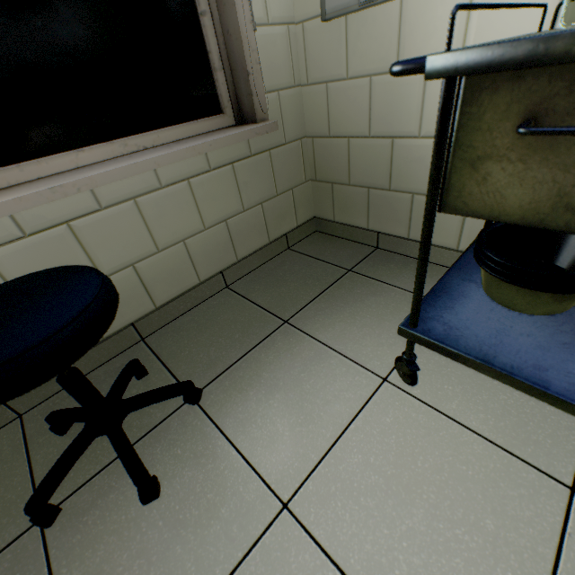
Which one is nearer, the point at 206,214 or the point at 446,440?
the point at 446,440

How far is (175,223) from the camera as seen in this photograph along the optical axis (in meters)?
1.32

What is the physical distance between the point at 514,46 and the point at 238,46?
4.08 feet

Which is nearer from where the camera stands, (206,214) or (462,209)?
(462,209)

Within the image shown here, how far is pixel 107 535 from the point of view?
30.3 inches

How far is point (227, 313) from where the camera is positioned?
1446mm

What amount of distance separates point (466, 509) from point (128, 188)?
149 centimetres

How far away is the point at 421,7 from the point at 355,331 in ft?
4.07

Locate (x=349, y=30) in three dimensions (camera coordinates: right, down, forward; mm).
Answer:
(272, -1122, 1253)

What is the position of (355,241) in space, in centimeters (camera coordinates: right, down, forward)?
(43, -29, 182)

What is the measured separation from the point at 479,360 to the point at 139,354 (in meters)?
1.29

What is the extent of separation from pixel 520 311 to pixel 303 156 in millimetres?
1383

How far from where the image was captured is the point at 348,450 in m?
0.85

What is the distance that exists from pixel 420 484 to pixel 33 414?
54.6 inches

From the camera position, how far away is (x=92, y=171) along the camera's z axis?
1.03 metres

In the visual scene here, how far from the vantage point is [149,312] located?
138 centimetres

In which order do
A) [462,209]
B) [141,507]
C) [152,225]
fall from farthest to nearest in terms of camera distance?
1. [152,225]
2. [141,507]
3. [462,209]

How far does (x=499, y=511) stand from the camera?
0.69 m

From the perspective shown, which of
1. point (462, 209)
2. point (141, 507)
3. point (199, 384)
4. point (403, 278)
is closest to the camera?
point (462, 209)

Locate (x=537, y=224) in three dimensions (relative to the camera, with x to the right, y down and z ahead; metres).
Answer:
(0.45, -0.11, 0.51)

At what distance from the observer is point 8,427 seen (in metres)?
1.09

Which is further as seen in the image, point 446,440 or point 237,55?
point 237,55

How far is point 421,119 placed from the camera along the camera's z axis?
4.04 feet
